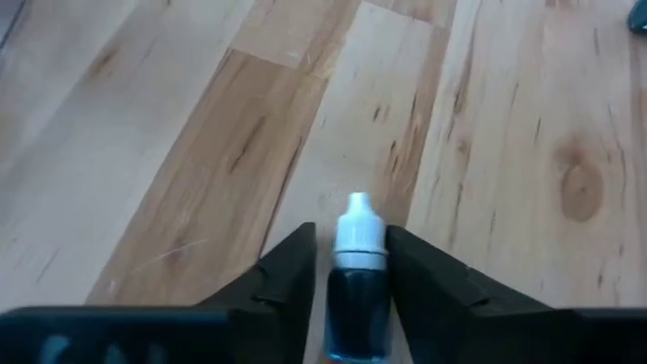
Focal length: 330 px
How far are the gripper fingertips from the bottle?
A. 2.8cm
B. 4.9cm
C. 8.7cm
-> A
